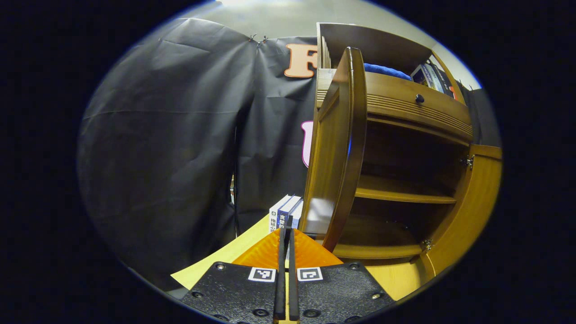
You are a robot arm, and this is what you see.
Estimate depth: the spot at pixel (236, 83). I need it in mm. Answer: 583
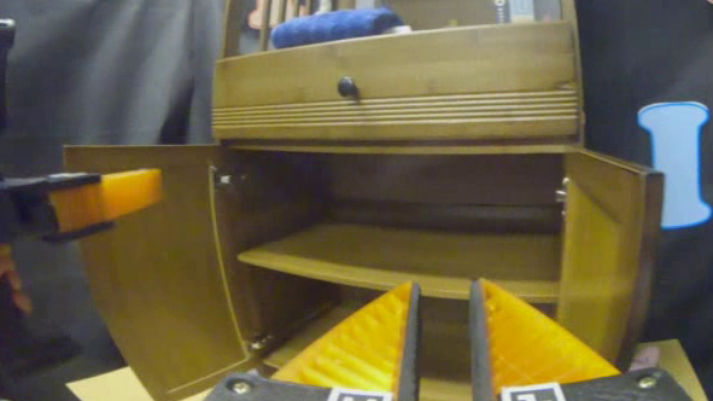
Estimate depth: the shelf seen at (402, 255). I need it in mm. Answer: 640
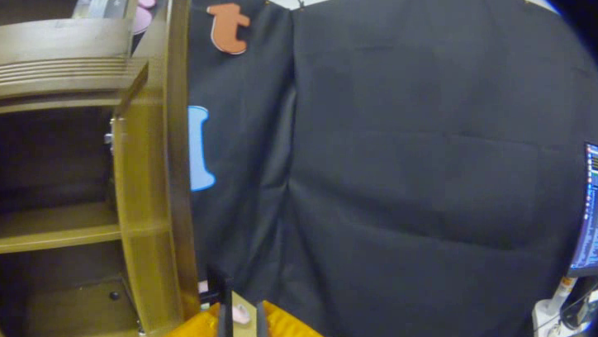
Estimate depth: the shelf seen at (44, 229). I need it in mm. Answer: 263
